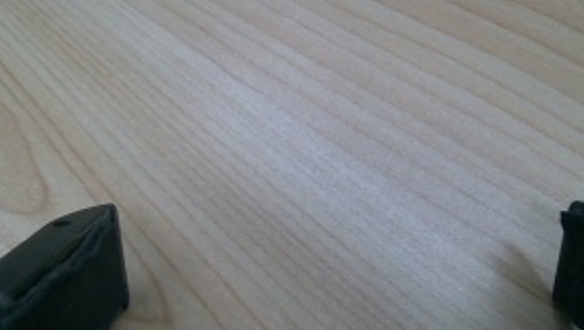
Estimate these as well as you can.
point (109,76) or point (509,278) in front	point (509,278)
point (497,53) ↔ point (109,76) distance	0.108 metres
3D dist point (249,230) to point (491,168)	0.062 metres
point (195,74) depth	0.127 metres
point (359,159) → point (195,74) length	0.051 metres
range to point (497,53)	0.128 metres
